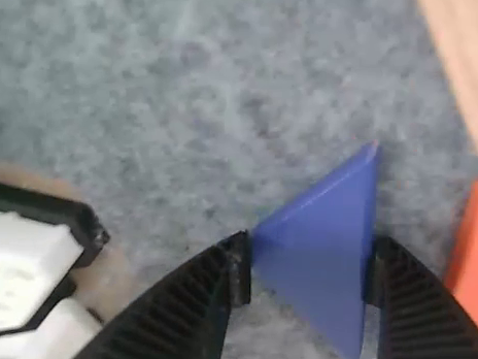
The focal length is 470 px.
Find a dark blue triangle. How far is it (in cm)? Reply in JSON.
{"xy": [320, 239], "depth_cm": 11.5}
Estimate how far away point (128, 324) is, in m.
0.09
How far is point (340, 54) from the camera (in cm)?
9.9
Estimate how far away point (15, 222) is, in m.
0.13
